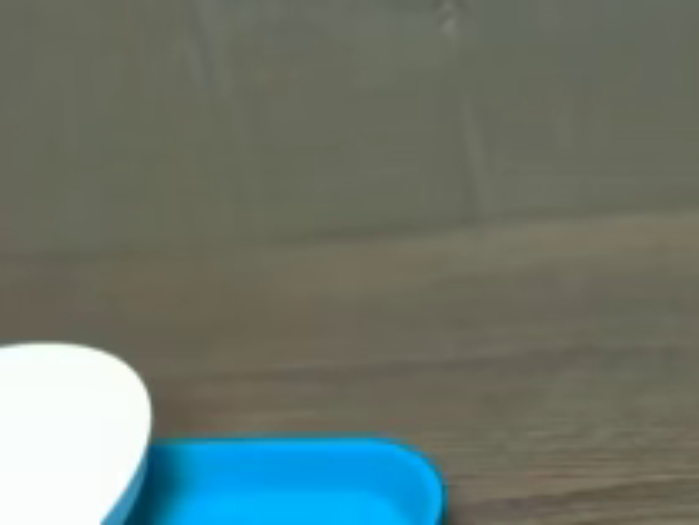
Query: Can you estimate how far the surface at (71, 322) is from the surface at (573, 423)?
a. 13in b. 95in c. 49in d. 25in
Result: a
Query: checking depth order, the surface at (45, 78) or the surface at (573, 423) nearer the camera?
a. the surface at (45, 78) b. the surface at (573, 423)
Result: b
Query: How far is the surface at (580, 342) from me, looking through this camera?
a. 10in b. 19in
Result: b
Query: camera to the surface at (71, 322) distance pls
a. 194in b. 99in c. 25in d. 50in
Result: c
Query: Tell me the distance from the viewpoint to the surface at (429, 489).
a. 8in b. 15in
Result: b
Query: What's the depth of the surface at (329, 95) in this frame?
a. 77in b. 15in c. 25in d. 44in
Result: c
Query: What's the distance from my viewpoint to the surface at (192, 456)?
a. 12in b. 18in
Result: b
